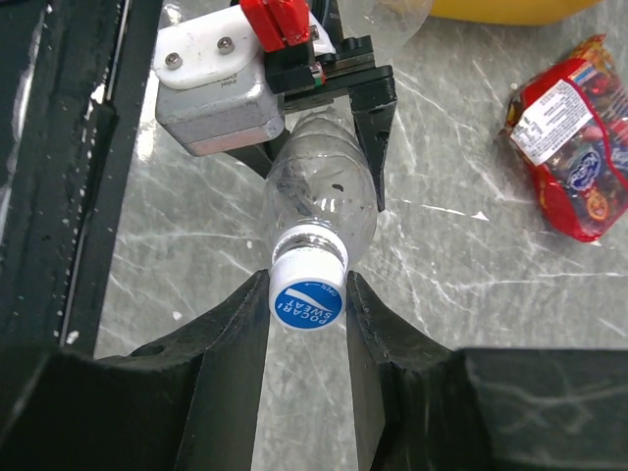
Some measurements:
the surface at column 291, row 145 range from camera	19.2 cm.
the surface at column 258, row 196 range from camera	42.4 cm.
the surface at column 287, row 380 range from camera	44.0 cm.
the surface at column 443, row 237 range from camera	48.3 cm.
